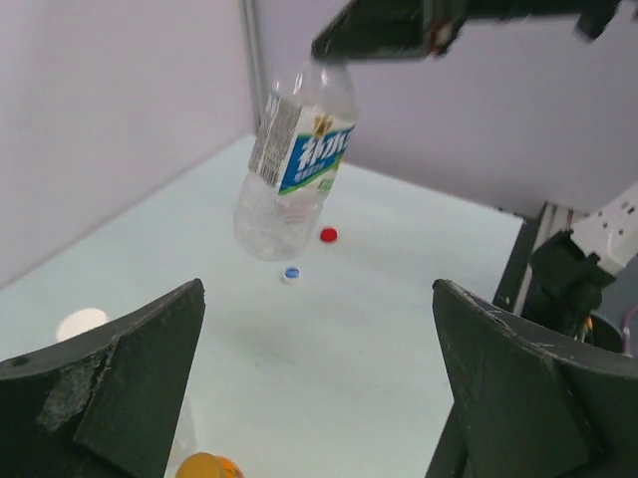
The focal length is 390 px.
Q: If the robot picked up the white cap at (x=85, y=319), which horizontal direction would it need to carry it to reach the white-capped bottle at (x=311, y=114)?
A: right
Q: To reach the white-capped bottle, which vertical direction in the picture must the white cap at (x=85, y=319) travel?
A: up
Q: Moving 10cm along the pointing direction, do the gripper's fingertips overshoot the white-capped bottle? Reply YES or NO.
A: NO
